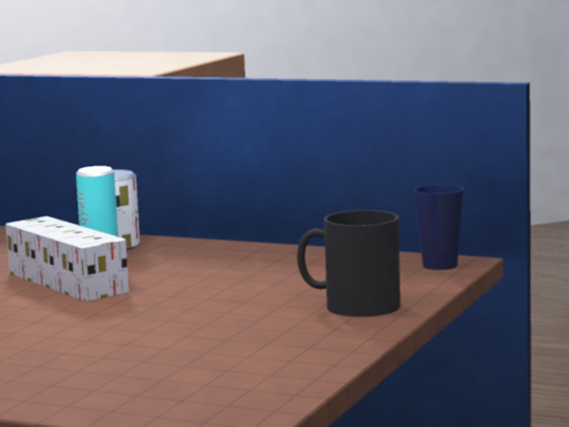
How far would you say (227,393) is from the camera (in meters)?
1.559

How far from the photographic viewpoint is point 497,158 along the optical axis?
2152 millimetres

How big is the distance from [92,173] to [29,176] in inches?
16.43

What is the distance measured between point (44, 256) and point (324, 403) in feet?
2.036

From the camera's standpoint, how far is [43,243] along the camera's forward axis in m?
2.008

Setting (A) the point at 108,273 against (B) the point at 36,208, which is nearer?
(A) the point at 108,273

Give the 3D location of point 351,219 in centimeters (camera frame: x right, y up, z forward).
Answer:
(8.4, -0.7, 188.6)

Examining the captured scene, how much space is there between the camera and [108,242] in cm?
194.8

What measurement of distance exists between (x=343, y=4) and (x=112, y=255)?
354.6cm

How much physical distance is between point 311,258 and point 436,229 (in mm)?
203

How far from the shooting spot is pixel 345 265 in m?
1.815

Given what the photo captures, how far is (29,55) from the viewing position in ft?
16.412

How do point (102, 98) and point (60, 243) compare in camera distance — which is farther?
point (102, 98)

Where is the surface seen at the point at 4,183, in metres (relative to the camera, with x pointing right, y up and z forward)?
(-0.464, 0.049, 2.512)

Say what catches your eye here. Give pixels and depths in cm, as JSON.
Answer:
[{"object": "cup", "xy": [439, 224], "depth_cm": 201.4}, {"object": "mug", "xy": [357, 262], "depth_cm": 180.9}]

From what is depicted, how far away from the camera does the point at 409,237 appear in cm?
223.3

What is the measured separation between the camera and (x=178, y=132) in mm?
2357

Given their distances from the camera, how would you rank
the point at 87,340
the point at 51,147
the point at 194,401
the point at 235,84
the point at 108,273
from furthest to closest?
the point at 51,147 > the point at 235,84 > the point at 108,273 > the point at 87,340 > the point at 194,401
